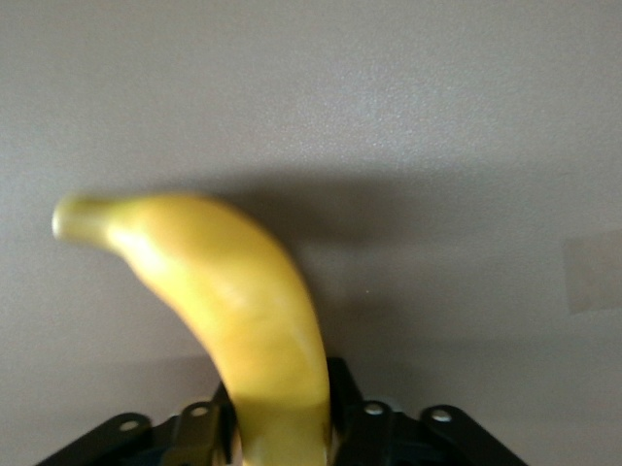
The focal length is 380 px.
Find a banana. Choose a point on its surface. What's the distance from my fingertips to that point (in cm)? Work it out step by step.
Where the fingertips would meet: pixel (290, 379), depth: about 16.4 cm
Banana: pixel (210, 262), depth: about 11.0 cm
Ahead = object depth - fingertip depth = 11.0 - 16.4 = -5.4 cm
Right of the fingertips: about -2.0 cm
Down from the fingertips: about -5.5 cm
Straight-line distance = sqrt(ahead^2 + right^2 + down^2) = sqrt((-5.4)^2 + (-2.0)^2 + (-5.5)^2) = 8.0 cm
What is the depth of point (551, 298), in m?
0.14
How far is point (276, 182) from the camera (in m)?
0.14
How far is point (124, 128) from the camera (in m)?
0.14
